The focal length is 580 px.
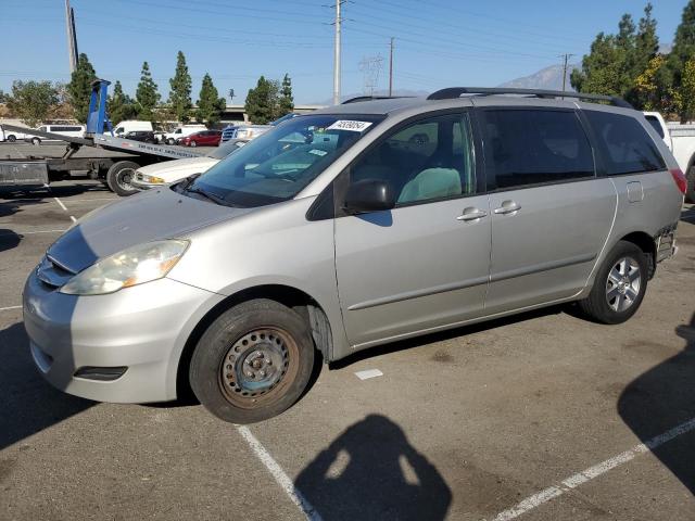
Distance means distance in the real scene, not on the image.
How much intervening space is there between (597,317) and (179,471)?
371 cm

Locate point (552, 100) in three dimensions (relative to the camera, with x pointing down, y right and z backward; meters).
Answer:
(-1.30, 1.66, -4.70)

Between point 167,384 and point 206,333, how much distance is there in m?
0.34

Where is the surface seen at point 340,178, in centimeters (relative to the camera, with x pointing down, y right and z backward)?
(-50, -4, -352)

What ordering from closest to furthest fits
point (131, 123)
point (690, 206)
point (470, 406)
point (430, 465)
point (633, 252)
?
point (430, 465)
point (470, 406)
point (633, 252)
point (690, 206)
point (131, 123)

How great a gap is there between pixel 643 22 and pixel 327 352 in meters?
55.9

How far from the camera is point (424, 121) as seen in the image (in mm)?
3883

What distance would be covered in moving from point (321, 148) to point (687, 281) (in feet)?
16.6

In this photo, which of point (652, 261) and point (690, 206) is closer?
point (652, 261)

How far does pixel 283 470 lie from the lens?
117 inches

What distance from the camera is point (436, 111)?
12.9 feet

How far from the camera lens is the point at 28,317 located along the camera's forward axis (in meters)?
3.32

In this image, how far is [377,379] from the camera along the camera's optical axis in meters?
4.02

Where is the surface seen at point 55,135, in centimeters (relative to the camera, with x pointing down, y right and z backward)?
(-310, -720, -1430)

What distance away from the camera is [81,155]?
16.6 metres

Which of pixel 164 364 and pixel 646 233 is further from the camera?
pixel 646 233

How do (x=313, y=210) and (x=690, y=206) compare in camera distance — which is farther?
(x=690, y=206)

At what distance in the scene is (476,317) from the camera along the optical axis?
4.19 meters

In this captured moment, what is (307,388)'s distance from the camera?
3875mm

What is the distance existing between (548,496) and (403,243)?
5.34ft

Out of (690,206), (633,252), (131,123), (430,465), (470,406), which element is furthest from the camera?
(131,123)

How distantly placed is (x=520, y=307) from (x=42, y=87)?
8528 cm

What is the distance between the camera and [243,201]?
3.58 meters
